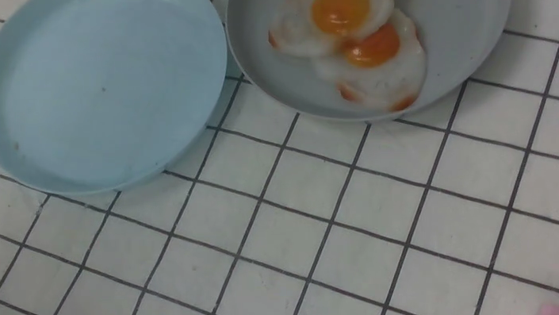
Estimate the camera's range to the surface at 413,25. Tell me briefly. 0.491 m.
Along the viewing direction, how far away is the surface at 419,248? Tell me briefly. 0.427 m or so.
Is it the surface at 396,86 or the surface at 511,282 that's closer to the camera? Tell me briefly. The surface at 511,282 is nearer.
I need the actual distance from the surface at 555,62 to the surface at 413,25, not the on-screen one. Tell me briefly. ~0.091 m
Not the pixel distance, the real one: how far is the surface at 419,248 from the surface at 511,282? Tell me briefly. It's about 0.054 m.
